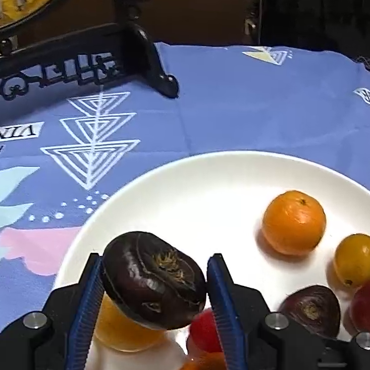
How wide do my fingers need to spread to hold the dark purple-brown fruit near <154, 280>? Report lengths in cm.
=> 4.2 centimetres
Report the point-to-point distance between the white plate near <210, 177> and the dark purple-brown fruit near <154, 280>. Report lengths in cm.
=> 15.3 centimetres
Which is nearer to us in this shot, the dark purple-brown fruit near <154, 280> or the white plate near <210, 177>?
=> the dark purple-brown fruit
